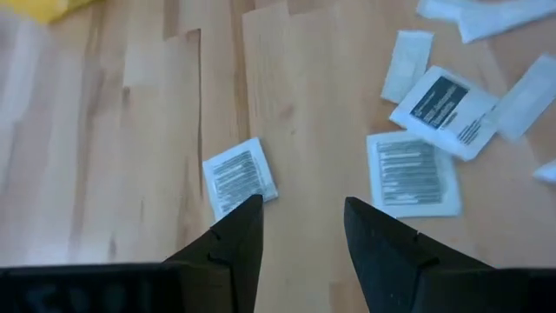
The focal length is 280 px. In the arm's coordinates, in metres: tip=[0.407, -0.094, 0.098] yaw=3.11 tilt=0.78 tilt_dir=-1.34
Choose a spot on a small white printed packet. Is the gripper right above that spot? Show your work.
Small white printed packet: at (238, 177)
Where the gripper would land: (328, 236)
Gap right in the image ≈ -0.064 m
Gap up in the image ≈ 0.045 m
Image right, in the arm's axes = (cos(yaw), sin(yaw)) = (cos(3.11), sin(3.11)) = (-1.000, 0.032)
Image up, in the arm's axes = (-sin(yaw), cos(yaw)) = (-0.032, -1.000)
Move = gap right × image right + gap up × image up = -0.064 × (-1.000, 0.032) + 0.045 × (-0.032, -1.000) = (0.063, -0.047) m
New position = tip + move = (0.407, -0.094) + (0.063, -0.047) = (0.470, -0.141) m
Distance to move = √(0.063² + (-0.047)²) = 0.079 m
Lined up (within 0.02 m)? 0.079 ≥ 0.02, so no
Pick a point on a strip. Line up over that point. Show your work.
Strip: at (413, 42)
Where the gripper would land: (328, 236)
Gap right in the image ≈ 0.073 m
Gap up in the image ≈ 0.133 m
Image right, in the arm's axes = (cos(yaw), sin(yaw)) = (cos(3.11), sin(3.11)) = (-1.000, 0.032)
Image up, in the arm's axes = (-sin(yaw), cos(yaw)) = (-0.032, -1.000)
Move = gap right × image right + gap up × image up = 0.073 × (-1.000, 0.032) + 0.133 × (-0.032, -1.000) = (-0.077, -0.131) m
New position = tip + move = (0.407, -0.094) + (-0.077, -0.131) = (0.330, -0.225) m
Distance to move = √((-0.077)² + (-0.131)²) = 0.152 m
Already lined up (within 0.02 m)? 0.152 ≥ 0.02, so no
